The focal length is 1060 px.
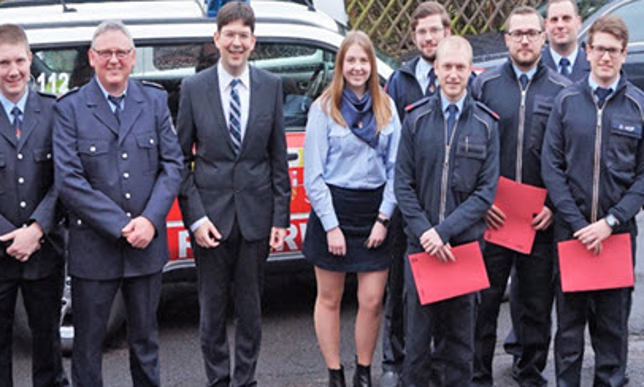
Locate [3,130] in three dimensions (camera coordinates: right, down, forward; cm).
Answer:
(-144, -28, 481)

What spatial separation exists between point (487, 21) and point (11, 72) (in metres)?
9.83

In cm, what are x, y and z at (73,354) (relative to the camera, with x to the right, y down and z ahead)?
(-118, 77, 504)

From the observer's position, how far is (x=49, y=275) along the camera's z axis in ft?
16.3

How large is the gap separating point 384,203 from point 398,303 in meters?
0.72

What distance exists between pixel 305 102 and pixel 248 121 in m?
1.34

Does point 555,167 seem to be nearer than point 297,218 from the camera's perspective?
Yes

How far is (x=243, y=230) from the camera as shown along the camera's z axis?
5.17 meters

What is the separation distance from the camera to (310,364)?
617 cm

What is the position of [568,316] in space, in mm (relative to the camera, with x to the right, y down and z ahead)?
(1208, 602, 5195)

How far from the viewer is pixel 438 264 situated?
502 cm

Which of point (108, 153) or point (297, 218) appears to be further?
point (297, 218)

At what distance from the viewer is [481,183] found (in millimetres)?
5024

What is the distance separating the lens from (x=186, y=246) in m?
6.32

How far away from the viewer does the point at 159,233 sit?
497cm

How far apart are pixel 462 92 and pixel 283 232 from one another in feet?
3.63

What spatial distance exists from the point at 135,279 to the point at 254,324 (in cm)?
69

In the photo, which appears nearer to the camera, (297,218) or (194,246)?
(194,246)

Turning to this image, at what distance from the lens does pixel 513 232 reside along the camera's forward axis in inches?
208

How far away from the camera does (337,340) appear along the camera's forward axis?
548cm

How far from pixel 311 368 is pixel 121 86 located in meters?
2.10
